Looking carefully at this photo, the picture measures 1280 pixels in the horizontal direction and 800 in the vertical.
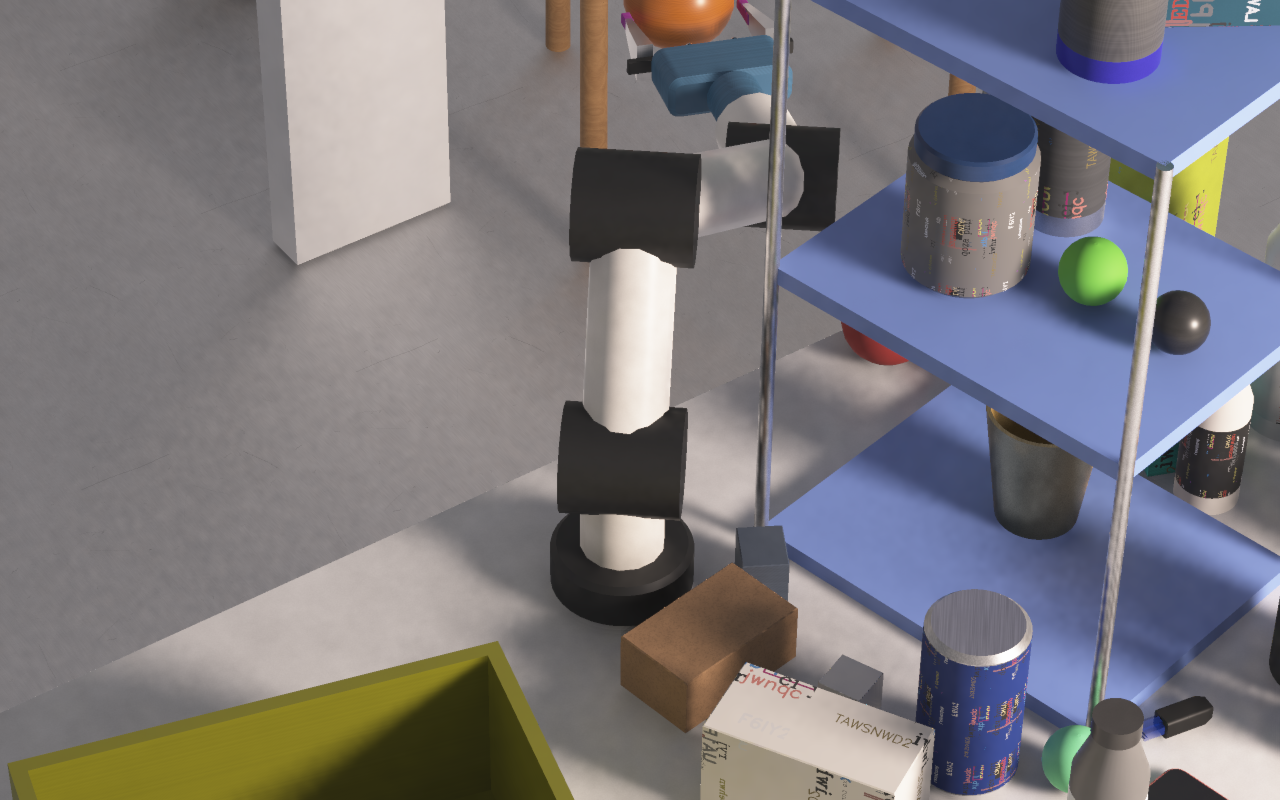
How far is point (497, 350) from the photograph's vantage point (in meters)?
3.766

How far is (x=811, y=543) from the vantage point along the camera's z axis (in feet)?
8.046

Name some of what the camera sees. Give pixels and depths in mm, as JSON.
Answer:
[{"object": "can", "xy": [974, 689], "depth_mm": 2232}, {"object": "bottle", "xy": [1111, 755], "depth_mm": 2151}]

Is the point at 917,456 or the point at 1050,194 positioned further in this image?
the point at 917,456

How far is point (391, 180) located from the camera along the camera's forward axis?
3.874 m

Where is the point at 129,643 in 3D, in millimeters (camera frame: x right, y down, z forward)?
(-474, 226, 3441)

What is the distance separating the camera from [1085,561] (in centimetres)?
244.2

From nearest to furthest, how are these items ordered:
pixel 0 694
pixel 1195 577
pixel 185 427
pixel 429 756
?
pixel 429 756
pixel 1195 577
pixel 0 694
pixel 185 427

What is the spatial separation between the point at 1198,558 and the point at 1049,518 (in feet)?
0.336

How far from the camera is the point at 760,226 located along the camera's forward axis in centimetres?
257.6

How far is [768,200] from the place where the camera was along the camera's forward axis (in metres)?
2.282

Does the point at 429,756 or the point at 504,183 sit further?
the point at 504,183

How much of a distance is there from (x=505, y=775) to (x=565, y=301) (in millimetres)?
1614

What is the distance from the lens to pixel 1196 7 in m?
2.122

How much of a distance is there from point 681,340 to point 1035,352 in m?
1.537

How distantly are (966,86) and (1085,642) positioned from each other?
147.6cm

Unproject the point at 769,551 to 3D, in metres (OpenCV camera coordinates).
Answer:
(0.084, 0.099, 2.411)

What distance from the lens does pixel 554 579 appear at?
241.9cm
